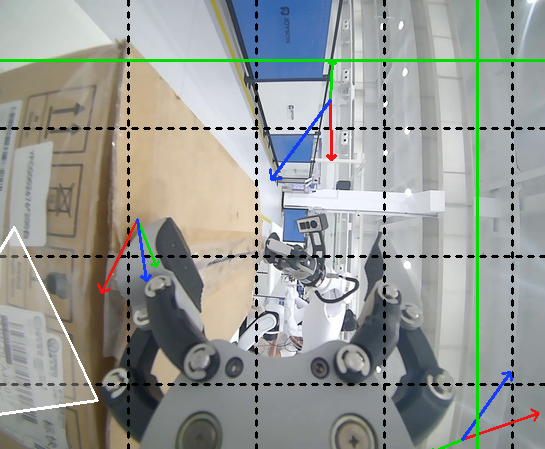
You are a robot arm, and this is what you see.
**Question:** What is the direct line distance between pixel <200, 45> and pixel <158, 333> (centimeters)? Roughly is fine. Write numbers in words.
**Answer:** two hundred nineteen centimetres

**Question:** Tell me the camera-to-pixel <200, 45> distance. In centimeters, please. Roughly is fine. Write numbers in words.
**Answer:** one hundred fifty-seven centimetres

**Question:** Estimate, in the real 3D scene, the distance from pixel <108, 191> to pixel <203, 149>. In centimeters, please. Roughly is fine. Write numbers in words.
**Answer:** eight centimetres

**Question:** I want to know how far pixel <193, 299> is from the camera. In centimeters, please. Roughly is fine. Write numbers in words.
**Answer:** nine centimetres

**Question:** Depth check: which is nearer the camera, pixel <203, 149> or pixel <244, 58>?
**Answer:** pixel <203, 149>

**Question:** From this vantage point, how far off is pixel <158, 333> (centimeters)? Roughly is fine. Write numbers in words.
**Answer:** six centimetres

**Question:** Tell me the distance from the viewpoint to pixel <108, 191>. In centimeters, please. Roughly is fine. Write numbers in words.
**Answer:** nine centimetres

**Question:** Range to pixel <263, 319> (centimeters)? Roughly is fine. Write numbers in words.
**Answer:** one hundred ninety-two centimetres

